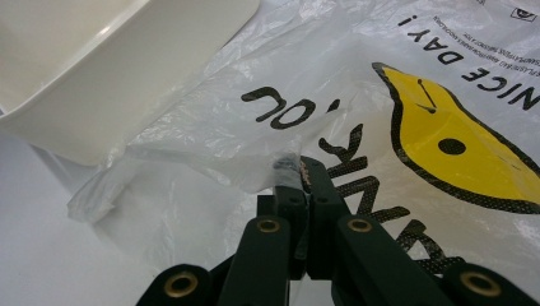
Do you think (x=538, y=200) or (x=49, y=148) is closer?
(x=538, y=200)

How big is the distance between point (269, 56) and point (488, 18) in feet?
0.621

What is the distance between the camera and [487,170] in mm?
172

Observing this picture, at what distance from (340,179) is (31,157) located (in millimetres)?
313

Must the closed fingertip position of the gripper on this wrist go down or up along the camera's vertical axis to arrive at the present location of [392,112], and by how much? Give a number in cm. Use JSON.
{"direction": "up", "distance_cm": 3.6}

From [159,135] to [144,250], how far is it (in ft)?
0.320

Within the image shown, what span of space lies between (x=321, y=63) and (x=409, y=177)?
12.6cm

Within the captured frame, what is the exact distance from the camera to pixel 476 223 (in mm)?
162

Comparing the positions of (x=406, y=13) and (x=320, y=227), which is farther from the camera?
(x=406, y=13)

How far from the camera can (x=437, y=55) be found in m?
0.225

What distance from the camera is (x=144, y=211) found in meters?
0.227

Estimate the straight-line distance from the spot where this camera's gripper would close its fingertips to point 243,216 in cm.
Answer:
10.5

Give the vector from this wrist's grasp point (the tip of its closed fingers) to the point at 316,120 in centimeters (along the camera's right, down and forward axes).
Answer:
(2.9, -3.2, 10.9)

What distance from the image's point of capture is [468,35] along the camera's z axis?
8.97 inches

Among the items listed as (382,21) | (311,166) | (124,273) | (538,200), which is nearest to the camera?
(311,166)

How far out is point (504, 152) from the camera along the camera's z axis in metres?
0.174

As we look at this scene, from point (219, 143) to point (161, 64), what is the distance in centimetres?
8.6

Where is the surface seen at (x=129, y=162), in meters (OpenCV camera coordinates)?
(-0.128, 0.009, 0.252)

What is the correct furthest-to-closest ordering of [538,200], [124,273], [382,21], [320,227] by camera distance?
[382,21] > [124,273] > [538,200] > [320,227]

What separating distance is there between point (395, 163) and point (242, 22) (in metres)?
0.213

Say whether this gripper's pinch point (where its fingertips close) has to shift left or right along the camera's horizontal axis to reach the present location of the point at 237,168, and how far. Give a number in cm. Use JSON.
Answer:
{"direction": "left", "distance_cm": 3.4}

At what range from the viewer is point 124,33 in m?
0.198

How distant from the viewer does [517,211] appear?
0.157m

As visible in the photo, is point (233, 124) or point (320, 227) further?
point (233, 124)

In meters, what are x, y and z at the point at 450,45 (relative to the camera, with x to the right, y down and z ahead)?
(0.149, -0.088, 0.226)

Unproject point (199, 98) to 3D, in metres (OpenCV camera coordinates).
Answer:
(-0.066, -0.051, 0.260)

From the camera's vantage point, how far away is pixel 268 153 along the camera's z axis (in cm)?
22.0
